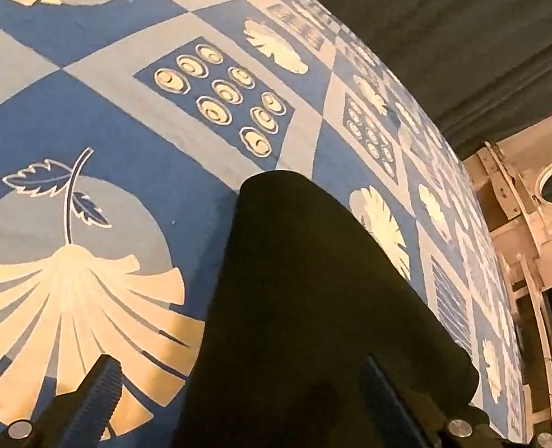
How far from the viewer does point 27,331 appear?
0.356 feet

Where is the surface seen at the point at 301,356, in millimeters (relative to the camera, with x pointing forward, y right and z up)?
(152, 13, -61)

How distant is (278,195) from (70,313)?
0.478 ft

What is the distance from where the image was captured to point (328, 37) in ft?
2.760

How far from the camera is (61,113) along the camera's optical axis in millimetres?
175

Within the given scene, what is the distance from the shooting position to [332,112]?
49.4 centimetres

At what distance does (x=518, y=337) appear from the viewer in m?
1.602

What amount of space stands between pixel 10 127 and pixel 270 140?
22.7 centimetres

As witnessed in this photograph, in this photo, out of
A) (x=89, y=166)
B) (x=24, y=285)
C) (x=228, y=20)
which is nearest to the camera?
(x=24, y=285)

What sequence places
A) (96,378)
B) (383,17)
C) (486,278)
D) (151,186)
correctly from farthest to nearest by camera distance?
1. (383,17)
2. (486,278)
3. (151,186)
4. (96,378)

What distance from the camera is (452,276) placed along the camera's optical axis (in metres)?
0.550

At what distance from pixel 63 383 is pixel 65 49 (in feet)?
0.771

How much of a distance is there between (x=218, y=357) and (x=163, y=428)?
1.71 inches

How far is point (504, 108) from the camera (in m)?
2.554

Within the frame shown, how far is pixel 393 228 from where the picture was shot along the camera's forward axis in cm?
43.7

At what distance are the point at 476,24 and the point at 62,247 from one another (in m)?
3.226

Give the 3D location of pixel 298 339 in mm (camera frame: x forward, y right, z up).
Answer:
(157, 11, -54)

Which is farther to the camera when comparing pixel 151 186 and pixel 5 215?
pixel 151 186

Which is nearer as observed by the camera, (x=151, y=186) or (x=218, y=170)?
(x=151, y=186)

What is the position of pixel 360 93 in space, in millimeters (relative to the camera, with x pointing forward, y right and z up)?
(691, 184, 284)

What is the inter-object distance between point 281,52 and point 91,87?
36.9cm

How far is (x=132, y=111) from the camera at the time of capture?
0.713ft

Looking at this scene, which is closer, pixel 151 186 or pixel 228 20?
pixel 151 186
